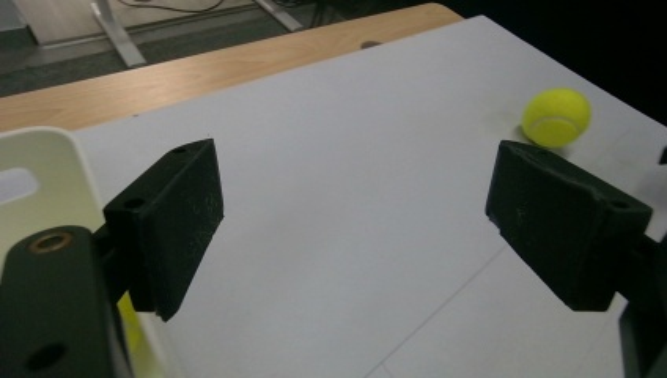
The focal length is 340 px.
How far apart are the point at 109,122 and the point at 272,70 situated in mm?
206

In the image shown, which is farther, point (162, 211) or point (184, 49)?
point (184, 49)

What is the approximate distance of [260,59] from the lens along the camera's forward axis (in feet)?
1.494

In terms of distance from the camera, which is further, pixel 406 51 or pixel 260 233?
pixel 406 51

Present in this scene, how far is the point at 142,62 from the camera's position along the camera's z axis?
4.570ft

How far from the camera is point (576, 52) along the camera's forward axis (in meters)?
0.880

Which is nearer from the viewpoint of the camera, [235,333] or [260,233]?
[235,333]

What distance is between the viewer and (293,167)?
0.318m

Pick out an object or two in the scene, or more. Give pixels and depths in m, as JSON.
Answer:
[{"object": "bin", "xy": [40, 172], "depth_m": 0.194}]

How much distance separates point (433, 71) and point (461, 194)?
0.708 ft

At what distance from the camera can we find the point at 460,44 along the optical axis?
53.6 cm

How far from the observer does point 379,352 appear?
23.1 centimetres

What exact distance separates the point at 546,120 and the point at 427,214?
0.187 meters

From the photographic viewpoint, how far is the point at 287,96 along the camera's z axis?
1.252ft

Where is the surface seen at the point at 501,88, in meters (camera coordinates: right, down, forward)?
(0.234, -0.140, 0.474)

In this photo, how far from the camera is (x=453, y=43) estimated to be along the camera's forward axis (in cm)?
53.5

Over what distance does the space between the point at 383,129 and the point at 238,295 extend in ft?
0.750

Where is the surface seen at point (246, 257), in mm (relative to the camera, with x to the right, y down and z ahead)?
(-66, 51, 257)
